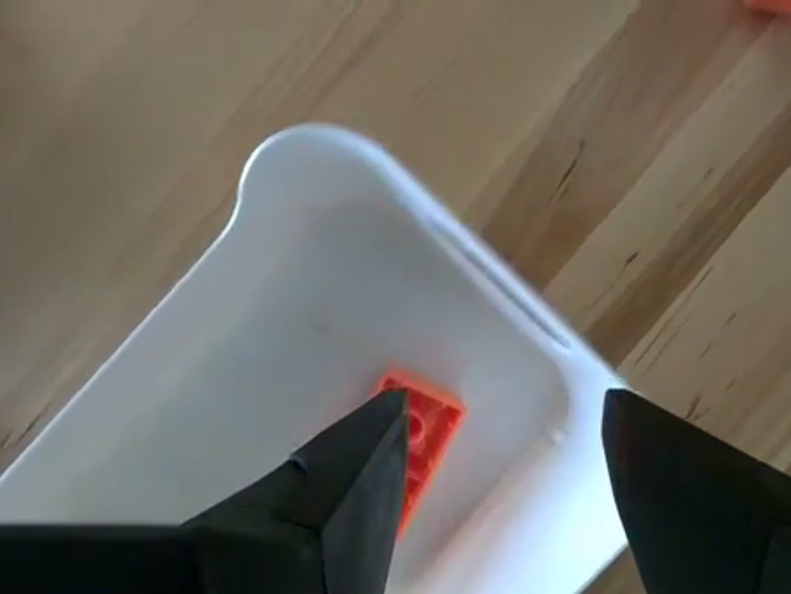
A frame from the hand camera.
The forward distance from the fingertips along the gripper's axis to the white bin located at (250, 402) is 9.8 cm.
With respect to the gripper tips, the lateral displacement of the white bin located at (250, 402) is 9.3 cm to the left.
The forward distance from the fingertips along the gripper's axis to the orange block located at (421, 435) is 8.4 cm.
The lateral and vertical move bringing the gripper in line with the orange block located at (421, 435) is 2.6 cm to the left and 5.5 cm down.
